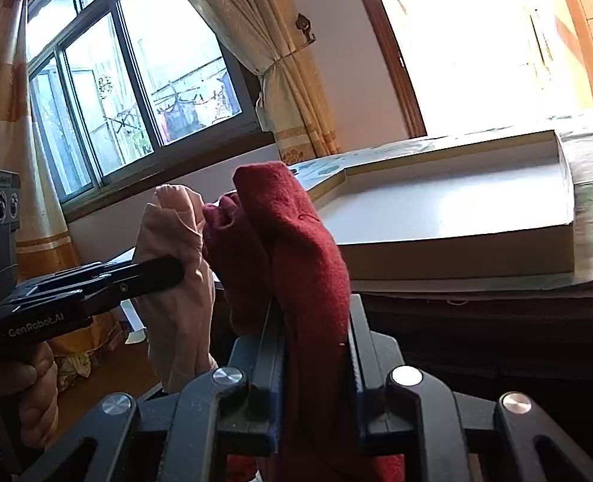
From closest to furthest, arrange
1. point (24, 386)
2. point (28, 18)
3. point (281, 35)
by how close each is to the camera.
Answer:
point (24, 386)
point (281, 35)
point (28, 18)

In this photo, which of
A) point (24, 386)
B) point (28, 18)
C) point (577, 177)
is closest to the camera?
point (24, 386)

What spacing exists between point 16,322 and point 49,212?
6.699ft

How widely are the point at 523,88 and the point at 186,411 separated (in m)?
3.078

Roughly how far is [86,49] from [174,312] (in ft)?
6.790

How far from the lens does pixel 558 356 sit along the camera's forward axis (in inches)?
5.82

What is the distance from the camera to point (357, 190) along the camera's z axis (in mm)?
481

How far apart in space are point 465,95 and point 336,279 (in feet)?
9.521

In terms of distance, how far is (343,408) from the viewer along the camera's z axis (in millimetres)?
90

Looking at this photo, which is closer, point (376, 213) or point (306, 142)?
point (376, 213)

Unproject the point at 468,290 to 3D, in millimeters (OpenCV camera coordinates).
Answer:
(93, 28, 181)

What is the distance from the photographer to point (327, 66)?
122.1 cm

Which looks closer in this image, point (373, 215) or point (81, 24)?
point (373, 215)

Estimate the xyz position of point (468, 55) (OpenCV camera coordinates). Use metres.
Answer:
(1.334, -1.418, 2.330)

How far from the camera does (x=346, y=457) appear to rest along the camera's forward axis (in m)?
0.084

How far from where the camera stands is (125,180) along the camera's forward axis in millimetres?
1730

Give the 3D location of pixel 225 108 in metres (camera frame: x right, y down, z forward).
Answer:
(-0.310, -0.569, 1.484)

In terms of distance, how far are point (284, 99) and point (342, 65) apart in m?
0.248

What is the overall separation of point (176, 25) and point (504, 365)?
1.740m

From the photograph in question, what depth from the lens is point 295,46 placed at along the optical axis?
46.69 inches

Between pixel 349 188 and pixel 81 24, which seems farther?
pixel 81 24

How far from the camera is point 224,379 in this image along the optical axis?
0.258ft

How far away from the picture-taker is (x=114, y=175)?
179.6cm
